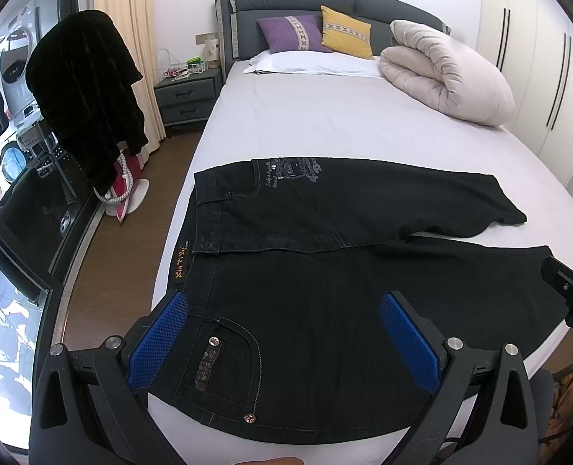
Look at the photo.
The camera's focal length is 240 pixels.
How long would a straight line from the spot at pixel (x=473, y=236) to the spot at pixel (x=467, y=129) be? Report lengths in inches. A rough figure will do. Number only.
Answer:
33
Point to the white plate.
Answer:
Not in view
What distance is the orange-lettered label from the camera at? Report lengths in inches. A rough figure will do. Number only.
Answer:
15
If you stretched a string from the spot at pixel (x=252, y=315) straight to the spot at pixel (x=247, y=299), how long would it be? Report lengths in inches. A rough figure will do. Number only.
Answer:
1
